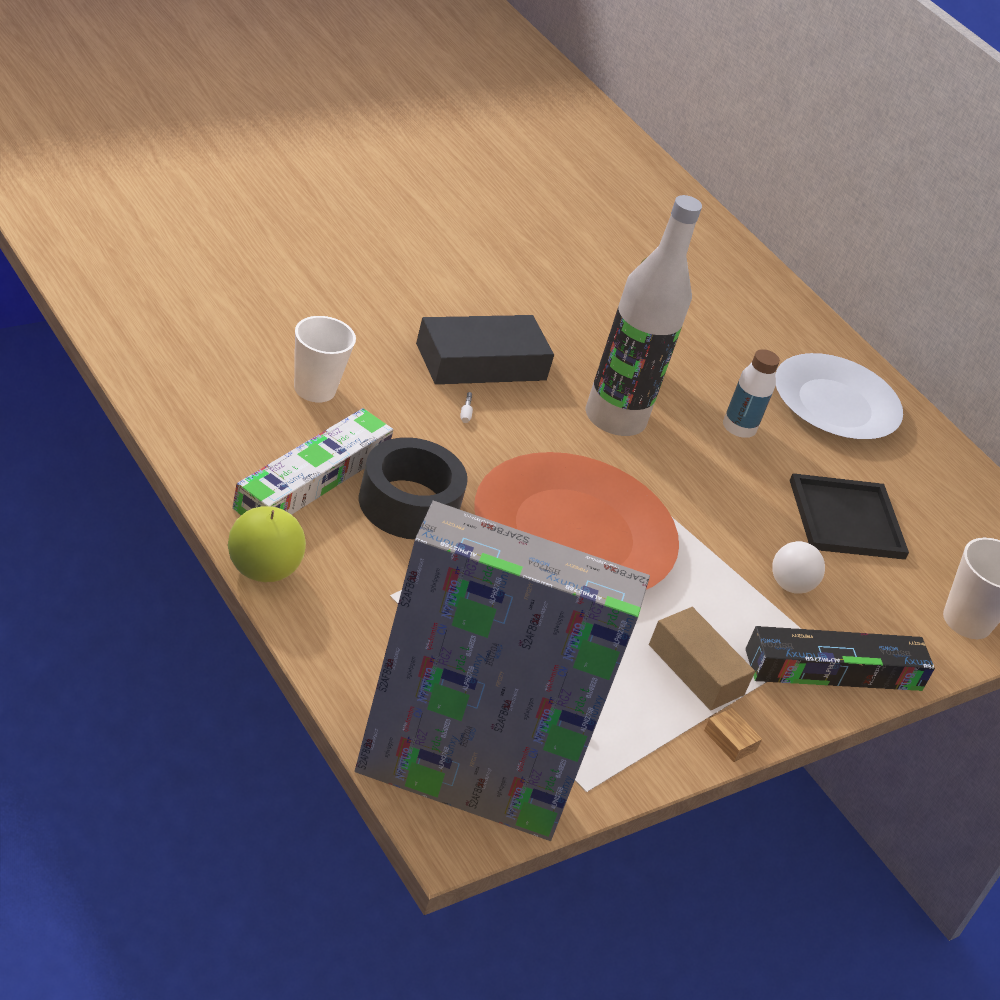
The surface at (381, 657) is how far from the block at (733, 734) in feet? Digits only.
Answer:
1.2
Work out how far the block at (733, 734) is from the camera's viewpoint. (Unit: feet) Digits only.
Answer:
5.8
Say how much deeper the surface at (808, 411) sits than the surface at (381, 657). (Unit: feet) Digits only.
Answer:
1.5
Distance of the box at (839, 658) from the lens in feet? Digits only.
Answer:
6.0
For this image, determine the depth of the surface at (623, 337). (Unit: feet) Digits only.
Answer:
6.6
